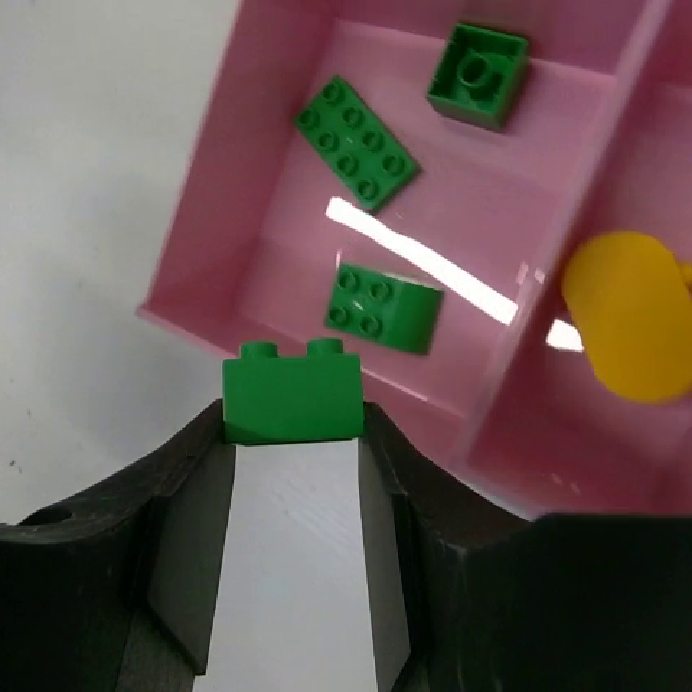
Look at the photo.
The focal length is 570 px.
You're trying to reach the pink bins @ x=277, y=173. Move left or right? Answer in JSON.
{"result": "left"}
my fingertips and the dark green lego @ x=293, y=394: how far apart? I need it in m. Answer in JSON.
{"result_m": 0.020}
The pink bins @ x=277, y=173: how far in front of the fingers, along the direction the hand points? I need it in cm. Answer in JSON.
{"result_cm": 17.5}
